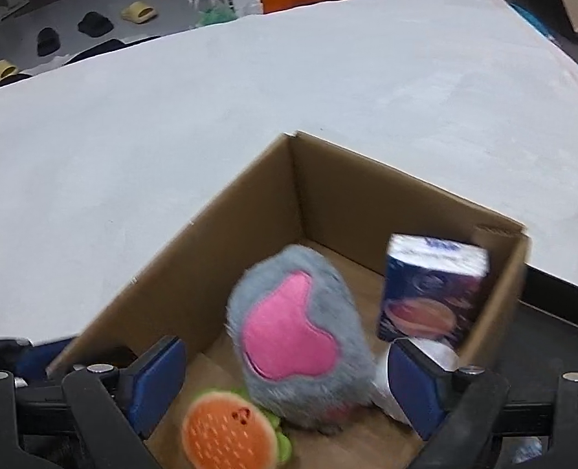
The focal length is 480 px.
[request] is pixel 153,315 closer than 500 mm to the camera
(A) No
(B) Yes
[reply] B
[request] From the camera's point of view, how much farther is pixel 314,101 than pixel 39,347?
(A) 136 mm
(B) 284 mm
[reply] B
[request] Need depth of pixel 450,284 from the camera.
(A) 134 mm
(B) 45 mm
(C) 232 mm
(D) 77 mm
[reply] C
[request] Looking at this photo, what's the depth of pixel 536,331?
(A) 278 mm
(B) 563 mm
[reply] A
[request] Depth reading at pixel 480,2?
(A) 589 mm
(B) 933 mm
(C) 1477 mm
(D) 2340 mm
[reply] A
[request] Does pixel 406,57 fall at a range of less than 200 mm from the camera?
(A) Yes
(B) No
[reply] B
